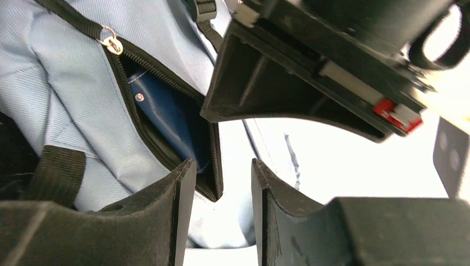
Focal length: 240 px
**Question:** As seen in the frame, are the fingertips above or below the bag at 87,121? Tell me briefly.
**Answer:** The fingertips appear below the bag at 87,121 in the frame.

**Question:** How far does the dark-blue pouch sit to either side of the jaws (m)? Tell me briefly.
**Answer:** Just about 0.044 m to the left.

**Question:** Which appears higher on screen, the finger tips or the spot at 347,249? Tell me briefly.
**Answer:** The finger tips are higher in the image.

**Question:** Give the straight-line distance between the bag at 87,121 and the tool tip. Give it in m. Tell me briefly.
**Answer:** 0.093 m in a straight line.

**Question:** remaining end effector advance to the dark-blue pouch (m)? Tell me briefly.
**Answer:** 0.060 m in the pointing direction.

